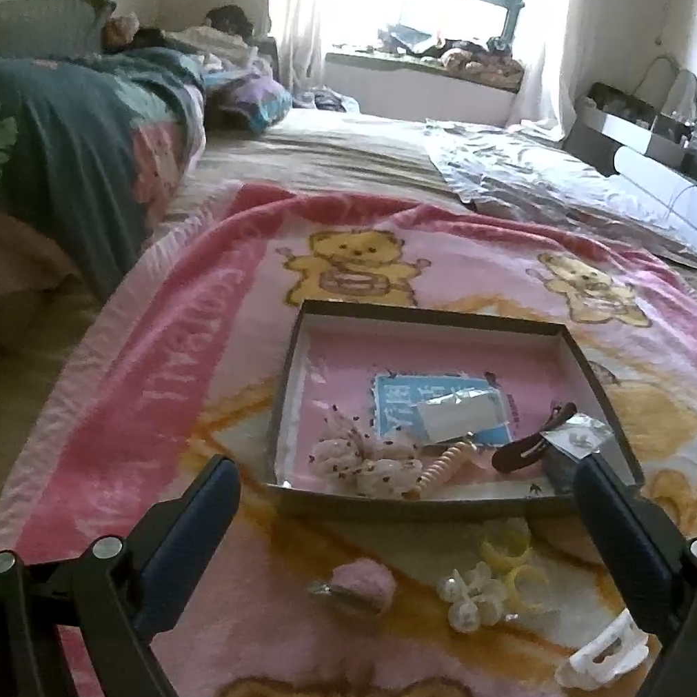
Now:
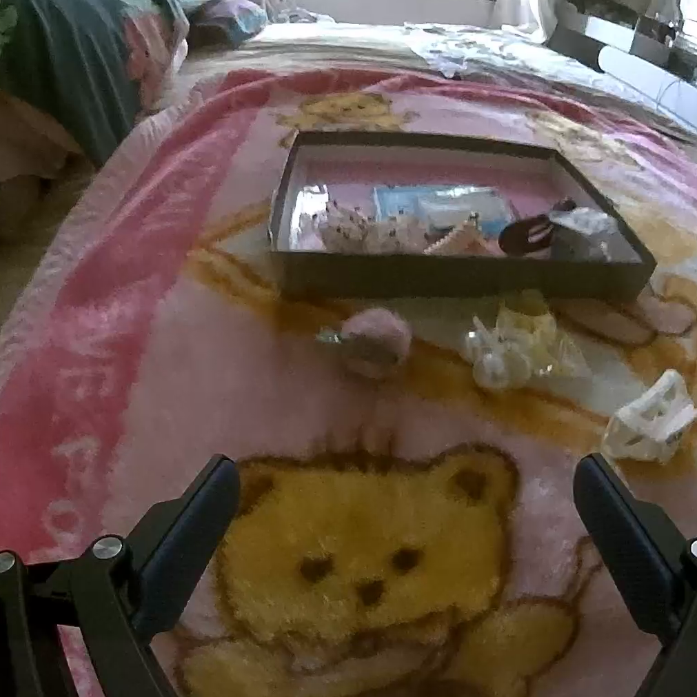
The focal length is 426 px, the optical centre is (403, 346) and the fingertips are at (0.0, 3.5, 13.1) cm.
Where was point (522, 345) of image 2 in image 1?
[495, 595]
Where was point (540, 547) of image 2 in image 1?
out of view
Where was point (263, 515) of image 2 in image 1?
out of view
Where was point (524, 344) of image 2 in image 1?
[497, 595]
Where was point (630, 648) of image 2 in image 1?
out of view
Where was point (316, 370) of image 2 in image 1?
[307, 602]
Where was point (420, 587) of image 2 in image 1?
out of view
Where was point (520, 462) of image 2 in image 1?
[477, 696]
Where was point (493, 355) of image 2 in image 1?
[467, 605]
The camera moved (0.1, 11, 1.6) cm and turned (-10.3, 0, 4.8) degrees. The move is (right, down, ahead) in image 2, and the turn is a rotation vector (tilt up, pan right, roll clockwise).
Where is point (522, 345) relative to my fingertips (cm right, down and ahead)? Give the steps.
Same point in image 1: (495, 595)
Lens distortion: too large to triangulate
Depth ≈ 24.1 cm
Right of the camera ≈ 6.9 cm
Down from the camera ≈ -0.1 cm
From the fingertips = (right, down, depth) - fingertips = (6.9, -0.1, 24.1) - (0.0, 3.5, 13.1) = (6.9, -3.6, 11.0) cm
Would the fingertips close on that exact spot? no
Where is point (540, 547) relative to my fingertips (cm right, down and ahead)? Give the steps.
Same point in image 1: out of view, so can't triangulate
Depth ≈ 17.9 cm
Right of the camera ≈ 6.5 cm
Down from the camera ≈ 9.6 cm
From the fingertips = (right, down, depth) - fingertips = (6.5, 9.6, 17.9) - (0.0, 3.5, 13.1) = (6.5, 6.1, 4.8) cm
Would the fingertips close on that exact spot? no
